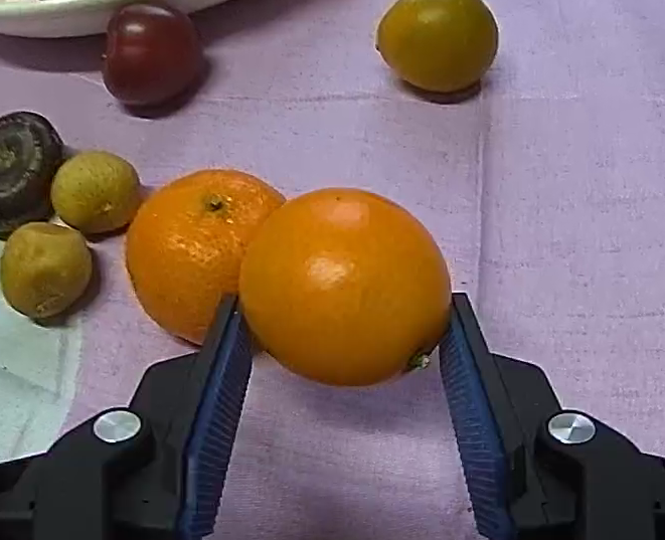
Quick one: depth of the point at <649, 245>?
16.0cm
Distance from camera: which is greater, the point at <378, 96> or the point at <378, 215>?
the point at <378, 96>
In this picture, how far from the camera is the point at <223, 205>?
14.4cm
What distance is the point at <259, 468> from the camera at?
14.2cm
From where this photo was taken, how far away is the point at <184, 157>?
20.4cm
Find the distance between the point at <69, 356> and the camera.
16.3cm
